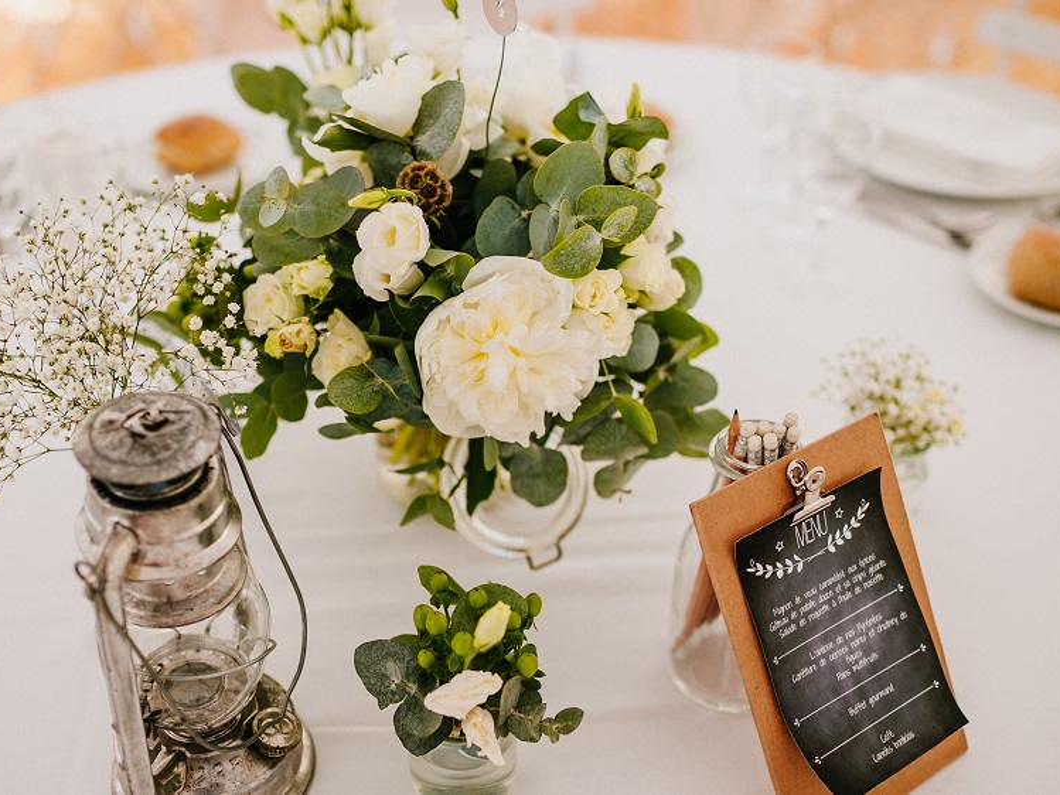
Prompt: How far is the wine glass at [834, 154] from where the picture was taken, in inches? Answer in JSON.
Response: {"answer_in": 54.1}

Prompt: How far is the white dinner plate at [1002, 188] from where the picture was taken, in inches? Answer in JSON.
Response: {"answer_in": 56.4}

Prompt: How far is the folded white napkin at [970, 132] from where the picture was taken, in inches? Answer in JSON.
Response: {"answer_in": 58.6}

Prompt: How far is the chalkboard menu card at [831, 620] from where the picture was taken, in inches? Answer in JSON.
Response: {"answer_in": 36.9}

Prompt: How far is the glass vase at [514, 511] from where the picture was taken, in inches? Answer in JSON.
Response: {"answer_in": 43.7}

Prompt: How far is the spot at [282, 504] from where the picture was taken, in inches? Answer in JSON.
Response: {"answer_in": 45.3}

